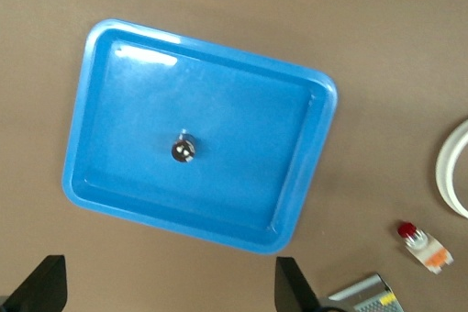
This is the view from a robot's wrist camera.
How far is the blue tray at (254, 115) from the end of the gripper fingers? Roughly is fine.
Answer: Approximately 36 cm
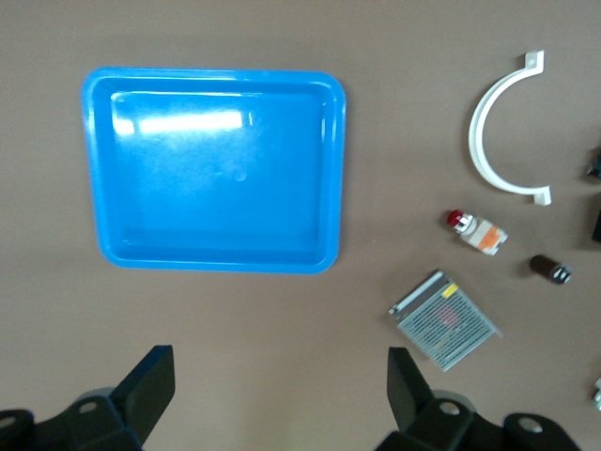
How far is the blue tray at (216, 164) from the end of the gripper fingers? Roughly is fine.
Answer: Approximately 39 cm
